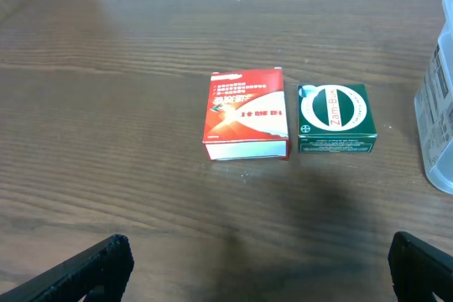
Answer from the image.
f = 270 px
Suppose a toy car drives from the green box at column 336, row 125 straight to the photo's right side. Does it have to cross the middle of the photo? no
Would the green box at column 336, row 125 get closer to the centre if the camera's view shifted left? no
